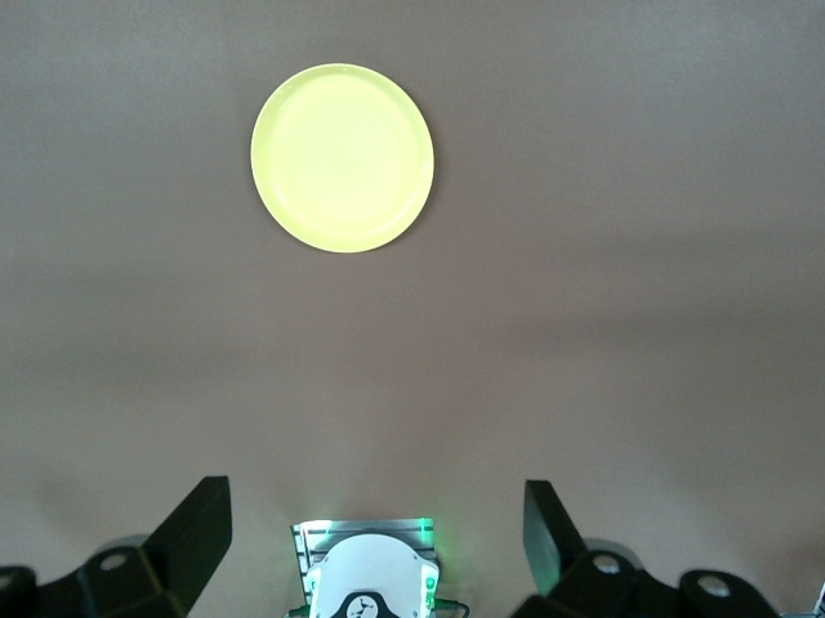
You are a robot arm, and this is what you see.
Say how far the tool tip is from the yellow plate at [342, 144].
~422 mm
